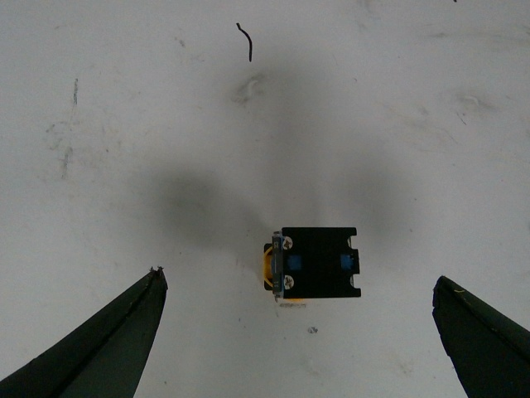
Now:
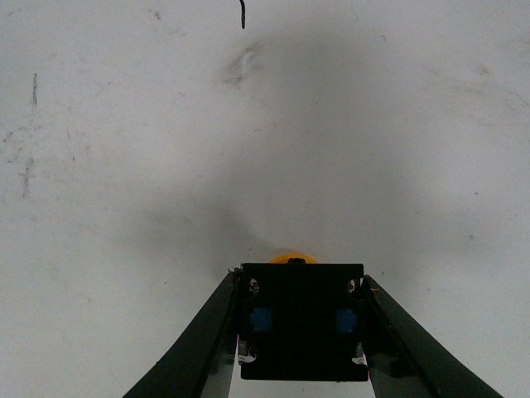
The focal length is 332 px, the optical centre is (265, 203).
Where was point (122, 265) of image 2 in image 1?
[145, 238]
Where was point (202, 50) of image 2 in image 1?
[217, 74]
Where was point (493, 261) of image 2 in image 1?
[425, 248]
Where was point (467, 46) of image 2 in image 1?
[414, 92]
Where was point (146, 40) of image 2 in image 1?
[171, 61]
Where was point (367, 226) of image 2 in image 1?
[337, 218]
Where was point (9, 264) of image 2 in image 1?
[47, 232]
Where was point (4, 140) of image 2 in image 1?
[47, 131]
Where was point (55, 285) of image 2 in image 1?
[87, 251]
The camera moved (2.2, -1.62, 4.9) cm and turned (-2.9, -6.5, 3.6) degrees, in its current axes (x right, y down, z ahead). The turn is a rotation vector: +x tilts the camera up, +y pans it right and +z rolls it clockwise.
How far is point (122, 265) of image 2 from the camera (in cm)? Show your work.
Match in image 1: (145, 238)
Lens distortion: small
Corrected for the turn = (145, 238) rotated by (2.9, 6.5, -3.6) degrees = (188, 226)
Shift in x = 188 - 122 = 66 px
Pixels from centre = 188 - 265 = -77 px
Depth = (focal length * move right - pixels from centre * move ahead) / shift = (332 * 2.2 - (-77) * 4.9) / 66 = (730.4 - (-377.3)) / 66 = 1107.7 / 66 = 16.8 cm
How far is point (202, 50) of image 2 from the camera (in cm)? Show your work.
Match in image 1: (217, 74)
Lens distortion: small
Corrected for the turn = (217, 74) rotated by (2.9, 6.5, -3.6) degrees = (246, 58)
Shift in x = 246 - 202 = 44 px
Pixels from centre = 246 - 265 = -19 px
Depth = (focal length * move right - pixels from centre * move ahead) / shift = (332 * 2.2 - (-19) * 4.9) / 44 = (730.4 - (-93.1)) / 44 = 823.5 / 44 = 18.7 cm
